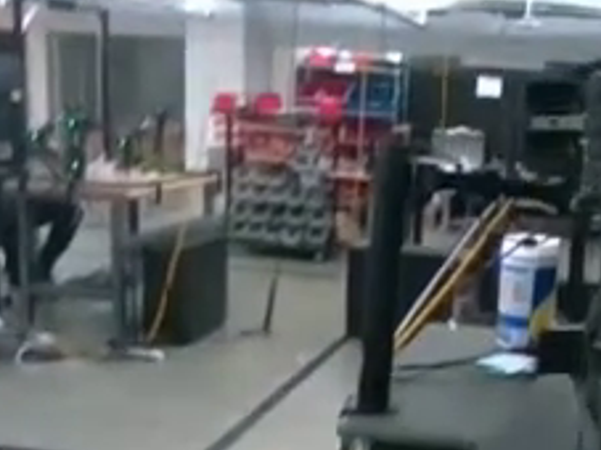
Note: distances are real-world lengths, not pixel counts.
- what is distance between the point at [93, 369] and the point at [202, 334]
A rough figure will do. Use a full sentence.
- The direct distance between the point at [93, 369] and the point at [202, 334] works out to 2 ft.
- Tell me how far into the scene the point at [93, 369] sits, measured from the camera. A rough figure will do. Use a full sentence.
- The point at [93, 369] lies at roughly 15 ft from the camera.
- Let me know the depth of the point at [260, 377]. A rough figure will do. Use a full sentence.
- The camera is separated from the point at [260, 377] by 14 ft.
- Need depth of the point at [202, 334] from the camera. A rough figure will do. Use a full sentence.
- The distance from the camera to the point at [202, 334] is 16 ft.
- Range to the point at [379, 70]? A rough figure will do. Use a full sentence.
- The camera is separated from the point at [379, 70] by 16 ft.
